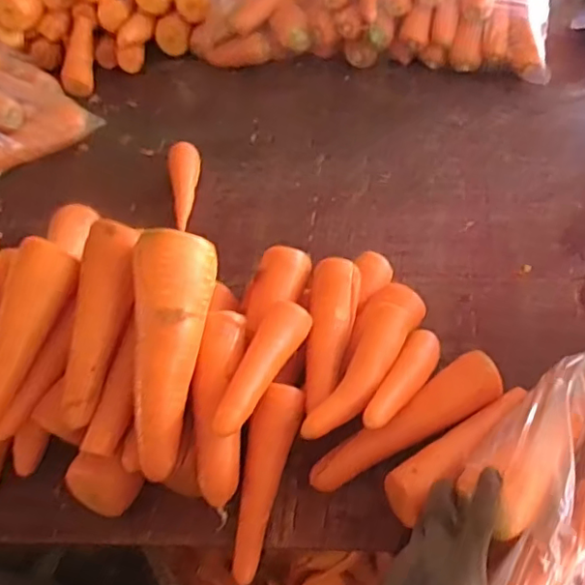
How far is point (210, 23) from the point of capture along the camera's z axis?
1.07 meters

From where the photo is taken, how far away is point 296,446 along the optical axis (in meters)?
0.55

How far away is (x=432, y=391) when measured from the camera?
527 millimetres

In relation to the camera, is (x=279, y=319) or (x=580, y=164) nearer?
(x=279, y=319)

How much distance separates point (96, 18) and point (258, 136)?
39.1 cm

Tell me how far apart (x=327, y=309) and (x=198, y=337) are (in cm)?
12.8

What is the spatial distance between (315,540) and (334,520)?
2.4cm

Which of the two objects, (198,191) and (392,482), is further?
(198,191)

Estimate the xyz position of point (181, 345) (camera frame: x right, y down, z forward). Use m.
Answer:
(-0.092, 0.049, 0.507)

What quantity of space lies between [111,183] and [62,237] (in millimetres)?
170

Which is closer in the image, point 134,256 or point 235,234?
point 134,256

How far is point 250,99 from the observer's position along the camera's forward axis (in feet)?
3.36

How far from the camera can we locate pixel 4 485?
580mm

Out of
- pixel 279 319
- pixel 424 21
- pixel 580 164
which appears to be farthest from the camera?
pixel 424 21

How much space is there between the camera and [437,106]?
3.029ft

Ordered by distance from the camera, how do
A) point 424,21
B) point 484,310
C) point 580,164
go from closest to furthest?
1. point 484,310
2. point 580,164
3. point 424,21

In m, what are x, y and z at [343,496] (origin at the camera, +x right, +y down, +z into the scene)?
(0.048, 0.194, 0.513)

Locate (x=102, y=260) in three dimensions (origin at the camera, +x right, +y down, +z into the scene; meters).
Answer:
(-0.159, -0.022, 0.542)

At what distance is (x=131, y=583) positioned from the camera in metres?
0.89

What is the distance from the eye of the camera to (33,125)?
0.94 m

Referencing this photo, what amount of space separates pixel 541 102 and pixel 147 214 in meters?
0.61

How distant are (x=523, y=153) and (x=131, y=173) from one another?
557mm

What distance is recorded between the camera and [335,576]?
0.53m
